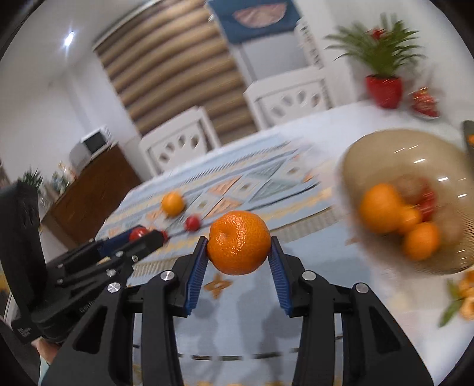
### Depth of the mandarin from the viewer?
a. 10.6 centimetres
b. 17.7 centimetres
a

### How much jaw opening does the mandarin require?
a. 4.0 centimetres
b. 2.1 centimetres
a

